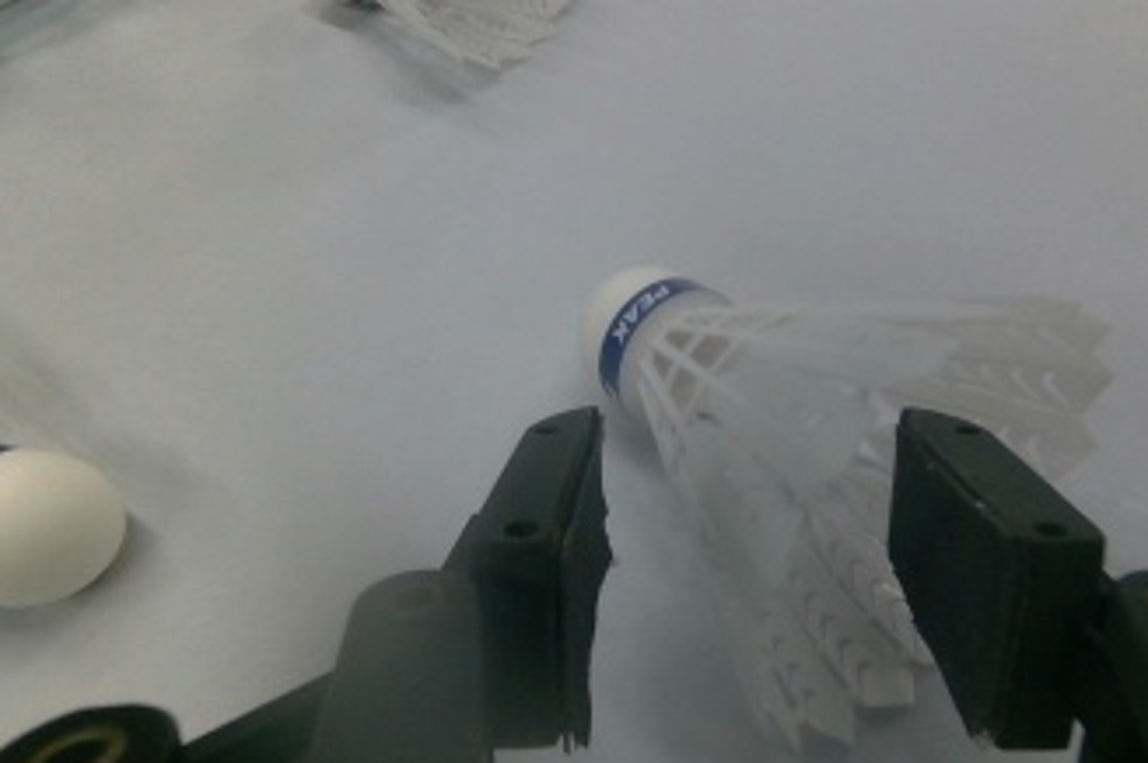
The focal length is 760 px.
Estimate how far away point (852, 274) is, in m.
0.16
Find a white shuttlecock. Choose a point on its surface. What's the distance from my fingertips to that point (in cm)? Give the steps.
Where the fingertips would meet: pixel (741, 463), depth ≈ 11.2 cm
White shuttlecock: pixel (29, 502), depth ≈ 11.9 cm
Forward = object depth - fingertip depth = 11.9 - 11.2 = 0.7 cm
Right of the fingertips ≈ -11.1 cm
Down from the fingertips ≈ 0.7 cm
Straight-line distance = √(forward² + right² + down²) = √(0.7² + (-11.1)² + 0.7²) = 11.1 cm
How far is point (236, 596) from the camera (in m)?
0.13
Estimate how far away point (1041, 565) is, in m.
0.07
